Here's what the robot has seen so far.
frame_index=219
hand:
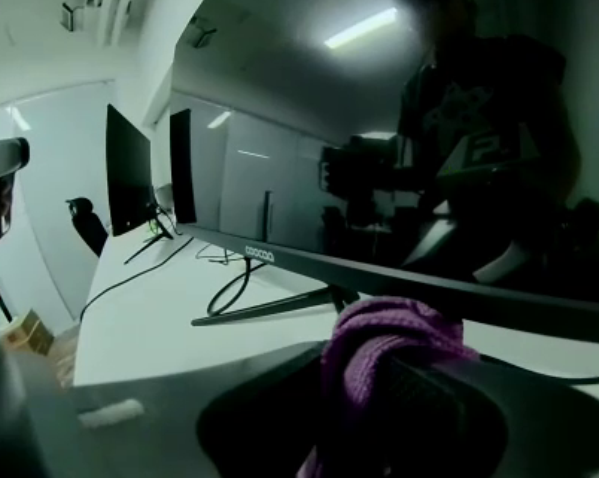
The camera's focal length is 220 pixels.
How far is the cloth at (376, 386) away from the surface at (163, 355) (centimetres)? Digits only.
30.3

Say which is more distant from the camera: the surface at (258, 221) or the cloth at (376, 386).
surface at (258, 221)

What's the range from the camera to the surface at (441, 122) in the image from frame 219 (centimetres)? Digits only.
7.3

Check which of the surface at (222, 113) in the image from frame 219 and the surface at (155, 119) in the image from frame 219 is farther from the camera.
surface at (155, 119) in the image from frame 219

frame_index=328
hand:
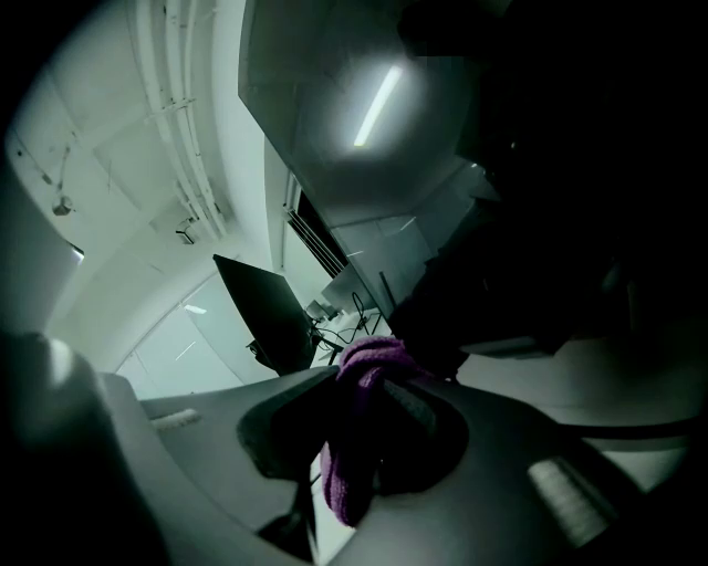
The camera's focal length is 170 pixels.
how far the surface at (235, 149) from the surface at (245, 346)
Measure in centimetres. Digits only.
239.8

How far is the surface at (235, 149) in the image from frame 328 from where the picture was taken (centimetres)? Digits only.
93.9

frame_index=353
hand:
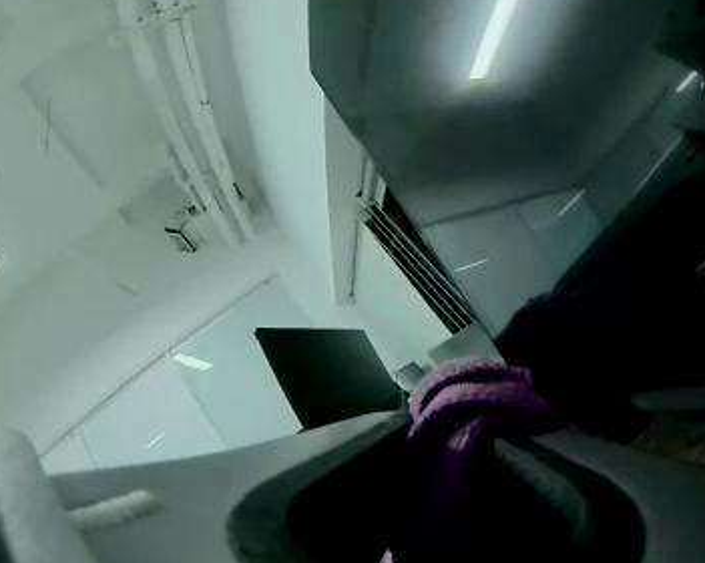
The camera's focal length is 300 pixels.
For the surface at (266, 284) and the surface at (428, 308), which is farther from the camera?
surface at (266, 284)

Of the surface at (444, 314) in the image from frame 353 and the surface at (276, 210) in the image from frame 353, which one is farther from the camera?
surface at (276, 210) in the image from frame 353

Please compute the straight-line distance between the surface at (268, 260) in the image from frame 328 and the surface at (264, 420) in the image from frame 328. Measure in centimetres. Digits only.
266.1

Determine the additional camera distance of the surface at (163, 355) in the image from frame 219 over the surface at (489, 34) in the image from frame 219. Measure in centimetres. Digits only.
22.8

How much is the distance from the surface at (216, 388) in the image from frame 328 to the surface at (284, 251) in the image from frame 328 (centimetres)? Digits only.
222.7

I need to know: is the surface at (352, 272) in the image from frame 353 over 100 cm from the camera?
Yes.

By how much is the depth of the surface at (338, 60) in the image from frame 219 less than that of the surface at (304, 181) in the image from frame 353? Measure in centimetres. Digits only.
146.7

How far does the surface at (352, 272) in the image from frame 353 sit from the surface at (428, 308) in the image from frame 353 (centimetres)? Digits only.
92.8

